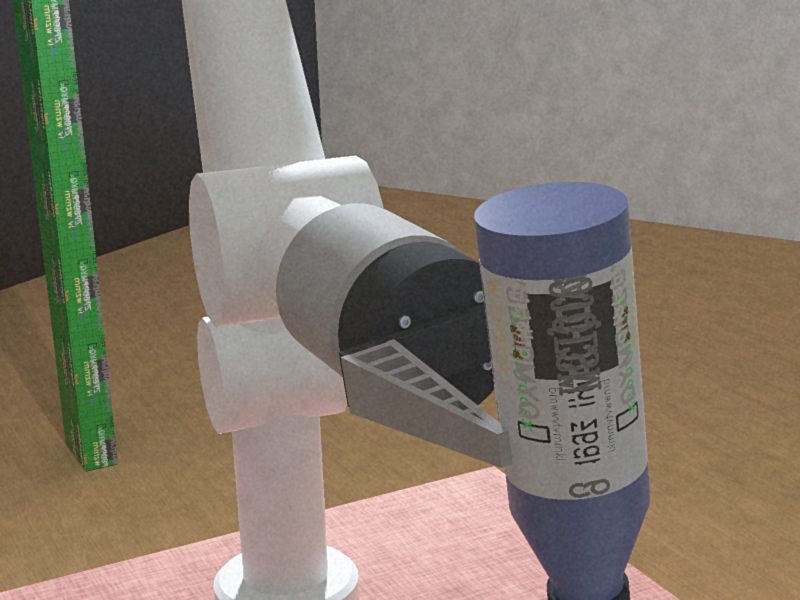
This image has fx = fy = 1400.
<question>how far apart the bottle at (568, 378) and the spot at (213, 390)</question>
<answer>47.8 cm.</answer>
<question>how much further back is the spot at (222, 155) compared to the bottle at (568, 378)</question>
<answer>26.3 cm.</answer>
<question>Which is more close to camera, the spot at (158, 97) or the spot at (270, 407)?</question>
<answer>The spot at (270, 407).</answer>
<question>I want to know how far the spot at (483, 47) is from the camera.</question>
<answer>458.3 cm.</answer>
<question>Camera distance of the spot at (318, 411)?</question>
<answer>90.1 cm.</answer>
